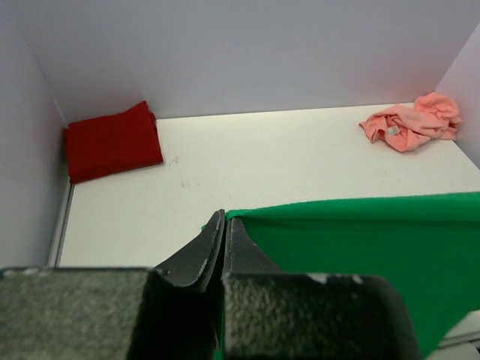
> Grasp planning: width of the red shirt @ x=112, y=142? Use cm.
23.4 centimeters
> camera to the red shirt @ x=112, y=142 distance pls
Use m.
0.763 meters
